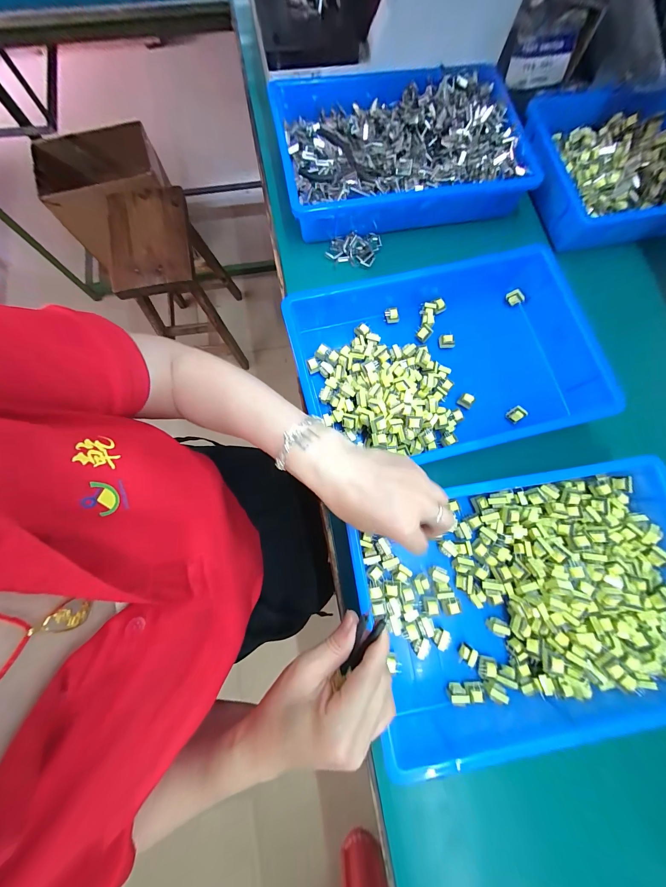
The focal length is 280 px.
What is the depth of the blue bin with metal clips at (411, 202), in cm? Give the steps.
Endpoints: (282, 165), (525, 134)
Actual size ≈ 38.1 cm
Size in the image = √((525 − 282)² + (165 − 134)²) = 245 px
Distance from the camera = focal length × actual size ÷ size in the image = 280 × 38.1 ÷ 245 = 43.5 cm
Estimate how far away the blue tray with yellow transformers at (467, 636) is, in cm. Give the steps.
Endpoints: (357, 595), (665, 545)
Actual size ≈ 34.9 cm
Size in the image = √((665 − 357)² + (595 − 545)²) = 312 px
Distance from the camera = focal length × actual size ÷ size in the image = 280 × 34.9 ÷ 312 = 31.3 cm
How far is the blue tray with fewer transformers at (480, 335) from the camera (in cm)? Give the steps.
Endpoints: (303, 396), (589, 324)
Actual size ≈ 40.1 cm
Size in the image = √((589 − 303)² + (396 − 324)²) = 295 px
Distance from the camera = focal length × actual size ÷ size in the image = 280 × 40.1 ÷ 295 = 38.1 cm
